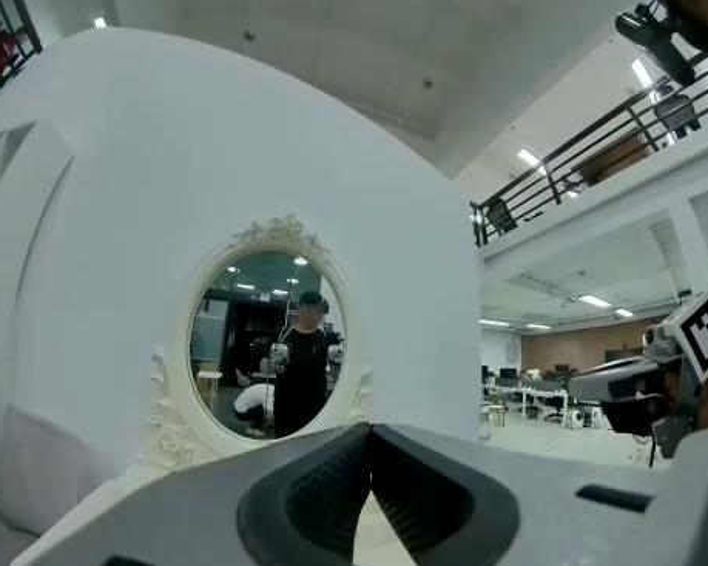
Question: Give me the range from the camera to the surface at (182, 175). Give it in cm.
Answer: Approx. 64.0 cm.

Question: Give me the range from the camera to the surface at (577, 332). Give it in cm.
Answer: Approx. 420.5 cm.

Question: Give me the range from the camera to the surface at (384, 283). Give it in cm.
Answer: Approx. 79.3 cm.

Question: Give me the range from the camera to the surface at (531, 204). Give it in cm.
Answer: Approx. 277.1 cm.

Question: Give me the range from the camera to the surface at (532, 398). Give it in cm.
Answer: Approx. 443.1 cm.

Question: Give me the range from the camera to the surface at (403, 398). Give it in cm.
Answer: Approx. 70.1 cm.

